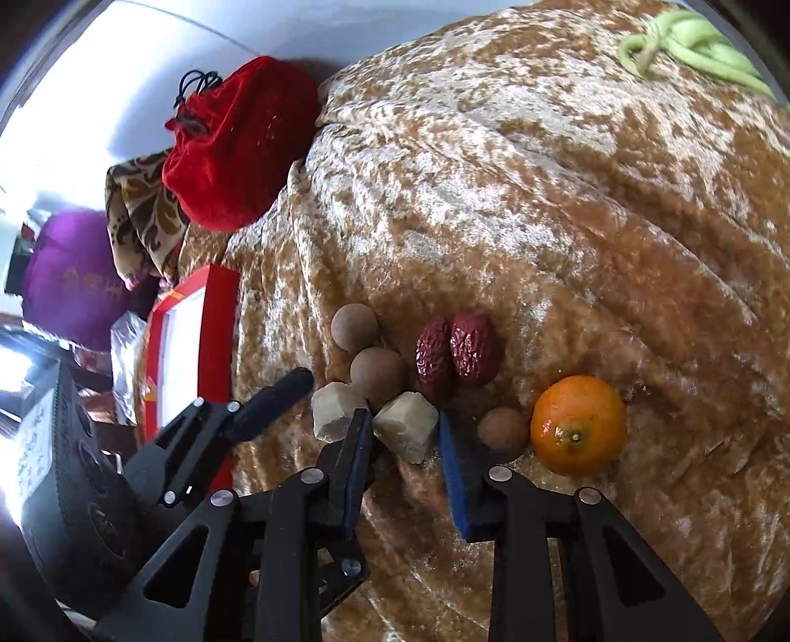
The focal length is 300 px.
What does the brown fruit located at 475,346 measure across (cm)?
Something like 1.8 cm.
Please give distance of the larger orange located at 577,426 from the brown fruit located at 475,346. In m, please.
approx 0.045 m
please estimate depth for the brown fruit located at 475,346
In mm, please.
Somewhere near 105 mm.
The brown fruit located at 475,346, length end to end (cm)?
Somewhere around 2.7 cm.
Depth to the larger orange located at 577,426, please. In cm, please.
Somewhere near 7.7 cm.
